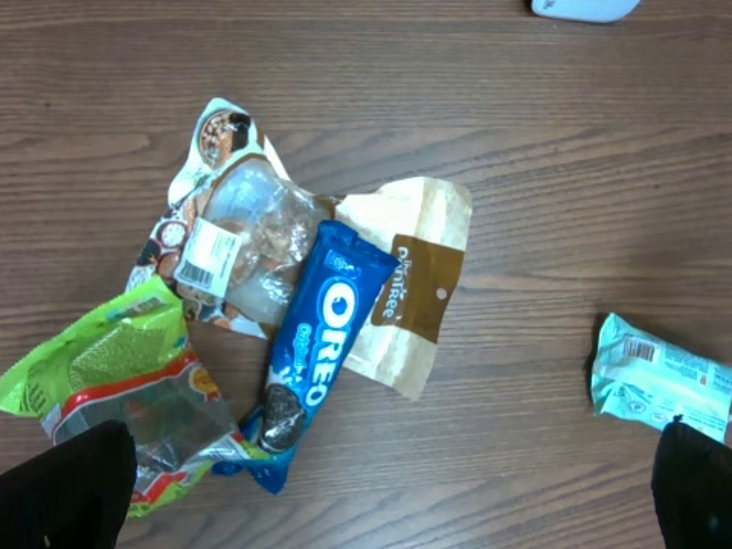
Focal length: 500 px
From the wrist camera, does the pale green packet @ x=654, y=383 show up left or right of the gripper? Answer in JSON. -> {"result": "right"}
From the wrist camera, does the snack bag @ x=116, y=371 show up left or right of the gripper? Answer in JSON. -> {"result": "left"}
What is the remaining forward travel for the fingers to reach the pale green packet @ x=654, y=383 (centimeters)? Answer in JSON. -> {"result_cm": 23.7}
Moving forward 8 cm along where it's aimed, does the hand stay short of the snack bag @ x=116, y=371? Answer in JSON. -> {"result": true}
